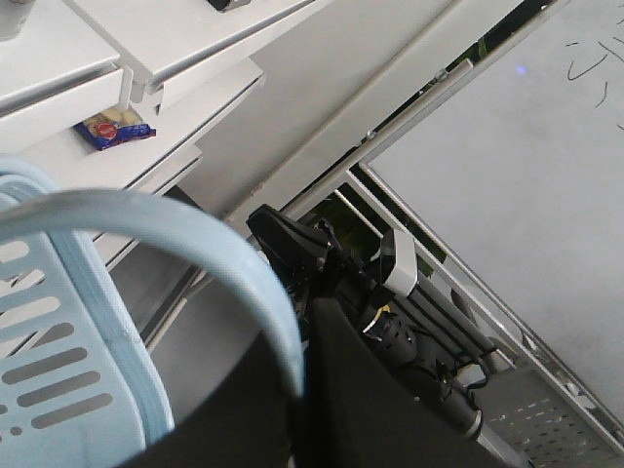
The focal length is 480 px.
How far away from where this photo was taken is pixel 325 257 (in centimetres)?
44.0

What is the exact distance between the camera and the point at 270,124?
141.1cm

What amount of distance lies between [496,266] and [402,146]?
1.125ft

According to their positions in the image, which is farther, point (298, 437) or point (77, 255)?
point (77, 255)

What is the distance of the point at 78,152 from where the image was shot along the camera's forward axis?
693 mm

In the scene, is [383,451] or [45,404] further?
[45,404]

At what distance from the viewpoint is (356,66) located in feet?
4.172

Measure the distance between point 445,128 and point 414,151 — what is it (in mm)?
79

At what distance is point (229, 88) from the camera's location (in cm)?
102.9

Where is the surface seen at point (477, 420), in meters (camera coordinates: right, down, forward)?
(0.170, 0.198, 0.470)

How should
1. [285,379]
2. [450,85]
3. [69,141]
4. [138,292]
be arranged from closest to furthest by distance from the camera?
[285,379], [69,141], [450,85], [138,292]

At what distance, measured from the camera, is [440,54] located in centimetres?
120.3

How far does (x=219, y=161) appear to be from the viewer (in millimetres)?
1514

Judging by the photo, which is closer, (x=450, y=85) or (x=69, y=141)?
(x=69, y=141)

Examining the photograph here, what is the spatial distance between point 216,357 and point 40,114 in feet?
4.354

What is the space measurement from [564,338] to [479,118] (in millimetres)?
537

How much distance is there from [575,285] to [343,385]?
1.122 metres

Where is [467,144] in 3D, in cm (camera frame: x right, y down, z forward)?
(34.6, -14.8, 100.4)

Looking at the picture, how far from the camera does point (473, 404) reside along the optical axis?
0.475 metres

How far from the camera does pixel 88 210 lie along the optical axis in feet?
0.262

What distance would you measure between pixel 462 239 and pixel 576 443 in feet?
2.014

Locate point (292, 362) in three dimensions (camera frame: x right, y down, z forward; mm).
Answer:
(-2, 25, 84)

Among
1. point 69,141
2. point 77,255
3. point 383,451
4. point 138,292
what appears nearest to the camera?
point 383,451
